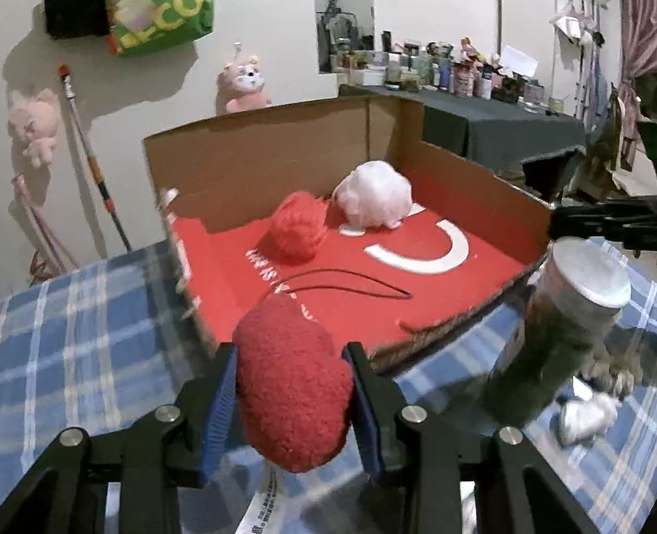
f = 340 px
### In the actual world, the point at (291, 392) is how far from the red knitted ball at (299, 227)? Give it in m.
0.24

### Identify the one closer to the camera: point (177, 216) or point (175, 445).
point (175, 445)

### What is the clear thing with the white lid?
It is a see-through jar with something dark inside.

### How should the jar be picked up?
Grip it firmly around its body and keep it upright, rather than lifting it by the lid.

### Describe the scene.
A black gripper holds a fuzzy red object in front of an open cardboard box with a red interior, on a table with a blue checked cloth. Inside the box are a red bundle and a white one, and a lidded jar stands to the right. Behind are pink plush toys on a white wall and a dark-covered table crowded with bottles.

